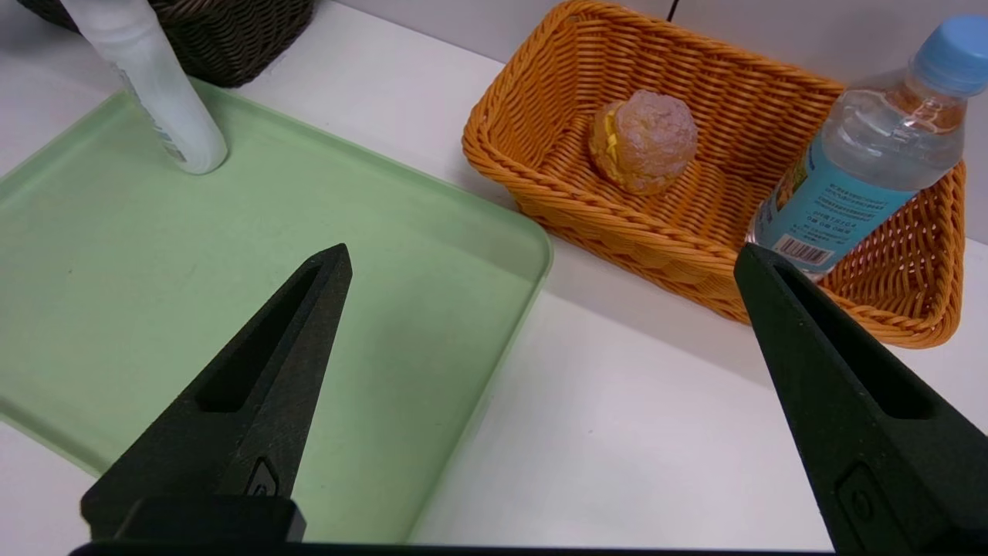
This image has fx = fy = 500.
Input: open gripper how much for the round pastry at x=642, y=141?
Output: About 7.5 cm
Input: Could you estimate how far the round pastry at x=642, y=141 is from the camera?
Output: About 34.6 cm
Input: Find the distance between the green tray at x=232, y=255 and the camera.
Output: About 34.6 cm
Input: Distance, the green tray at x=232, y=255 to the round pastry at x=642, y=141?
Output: About 29.5 cm
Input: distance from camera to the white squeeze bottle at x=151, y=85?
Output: About 31.0 cm
